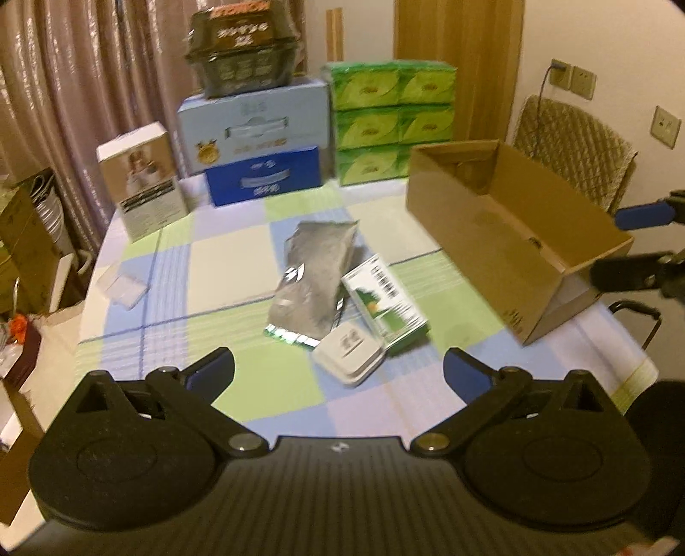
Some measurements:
Seen from the camera, which is farther off, the white plug adapter at <348, 353> or the quilted chair at <574, 141>?
Answer:
The quilted chair
Say which is nearer to the lens: point <205, 102> or the silver foil pouch at <317, 274>.
Answer:
The silver foil pouch at <317, 274>
Quick one: depth of point <424, 340>? In millimeters, please. A rough figure will do.
Answer:
381 mm
Judging by depth only, is point <384, 351> nearer to the viewer than point <596, 402>? Reply YES or NO.
Answer:
NO
If you measured from the camera, would the open cardboard box at <505, 231> or point <120, 259> be closer?
Answer:
The open cardboard box at <505, 231>
Depth of point <219, 328> from the viewer? In millimeters, please. A rough figure will do.
Answer:
400 mm
Please report the distance between the lens and point <493, 303>. In millimeters, please. A rough figure will do.
Answer:
404 mm
